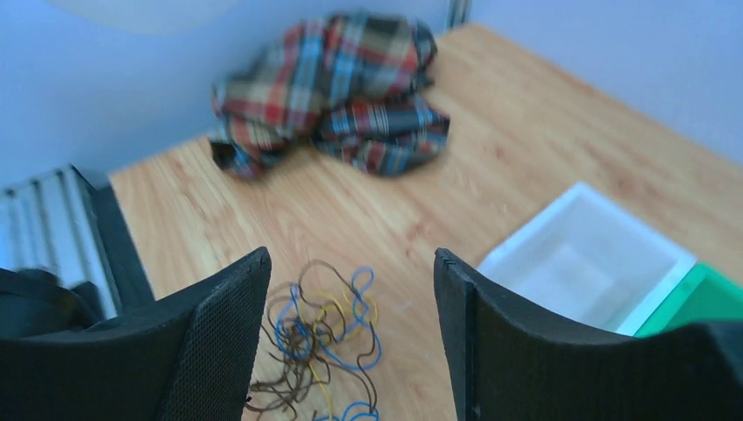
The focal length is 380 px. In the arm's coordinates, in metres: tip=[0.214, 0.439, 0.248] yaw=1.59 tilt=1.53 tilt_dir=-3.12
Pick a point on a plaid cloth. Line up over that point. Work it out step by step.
Plaid cloth: pixel (326, 91)
Spot straight below the gripper: (364, 397)
Offset right in the image ~ -0.049 m
Offset up in the image ~ 0.322 m
Image right, in the arm's axes = (cos(yaw), sin(yaw)) = (cos(1.59), sin(1.59)) = (-0.019, 1.000)
Image up, in the arm's axes = (-sin(yaw), cos(yaw)) = (-1.000, -0.019)
Move = offset right * image right + offset up * image up = -0.049 * (-0.019, 1.000) + 0.322 * (-1.000, -0.019) = (-0.321, -0.055) m
New position = tip + move = (0.214, 0.439) + (-0.321, -0.055) = (-0.107, 0.384) m
Length of the move = sqrt((-0.321)**2 + (-0.055)**2) = 0.326 m
Lined up before moving (within 0.02 m)? 0.326 >= 0.02, so no
